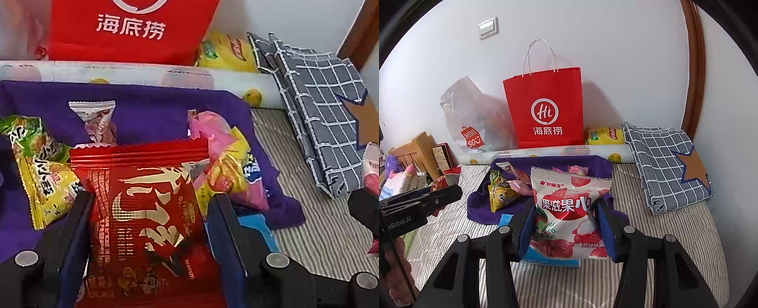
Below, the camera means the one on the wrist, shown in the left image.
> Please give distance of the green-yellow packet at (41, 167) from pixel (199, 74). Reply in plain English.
About 27.2 cm, straight-line.
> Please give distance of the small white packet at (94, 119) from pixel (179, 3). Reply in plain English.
About 21.9 cm, straight-line.
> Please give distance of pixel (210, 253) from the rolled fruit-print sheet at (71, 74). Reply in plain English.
About 33.3 cm, straight-line.
